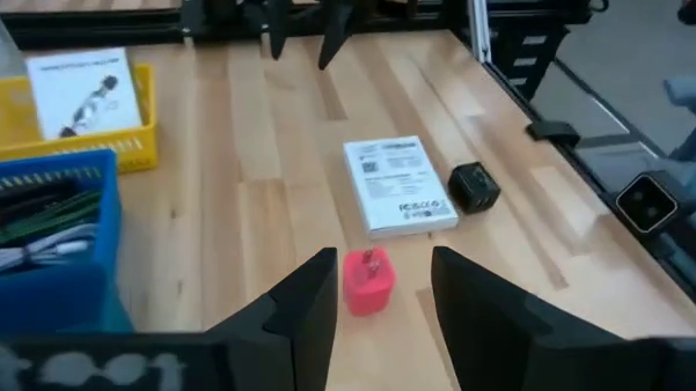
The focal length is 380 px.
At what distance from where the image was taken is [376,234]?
0.333m

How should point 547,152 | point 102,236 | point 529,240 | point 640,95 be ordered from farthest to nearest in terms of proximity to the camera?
1. point 640,95
2. point 547,152
3. point 529,240
4. point 102,236

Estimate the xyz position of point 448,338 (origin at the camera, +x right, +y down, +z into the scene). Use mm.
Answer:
(25, 35, 92)

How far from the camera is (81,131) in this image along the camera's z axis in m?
0.349

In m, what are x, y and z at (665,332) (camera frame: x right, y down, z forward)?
(0.256, 0.111, 0.294)

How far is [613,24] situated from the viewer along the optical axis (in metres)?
2.812

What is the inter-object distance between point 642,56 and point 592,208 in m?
2.882

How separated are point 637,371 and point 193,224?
1.119 ft

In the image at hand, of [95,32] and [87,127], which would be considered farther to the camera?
[95,32]

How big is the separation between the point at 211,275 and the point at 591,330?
289 millimetres

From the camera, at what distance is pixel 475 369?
0.256 feet

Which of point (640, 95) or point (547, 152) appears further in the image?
point (640, 95)

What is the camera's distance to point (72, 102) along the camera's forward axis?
353mm

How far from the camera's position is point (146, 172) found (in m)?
0.374

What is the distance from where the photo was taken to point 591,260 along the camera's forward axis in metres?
0.336

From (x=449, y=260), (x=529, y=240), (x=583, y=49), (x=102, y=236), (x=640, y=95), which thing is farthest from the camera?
(x=583, y=49)

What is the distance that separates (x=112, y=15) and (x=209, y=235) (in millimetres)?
437

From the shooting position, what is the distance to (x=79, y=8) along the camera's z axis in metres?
0.592

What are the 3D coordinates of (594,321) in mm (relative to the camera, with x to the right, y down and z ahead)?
(200, 102, 297)

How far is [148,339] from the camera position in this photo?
3.6 centimetres

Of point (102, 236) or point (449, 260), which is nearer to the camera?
point (449, 260)

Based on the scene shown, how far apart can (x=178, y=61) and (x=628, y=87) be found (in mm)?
2589

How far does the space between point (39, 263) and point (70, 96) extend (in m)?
0.176
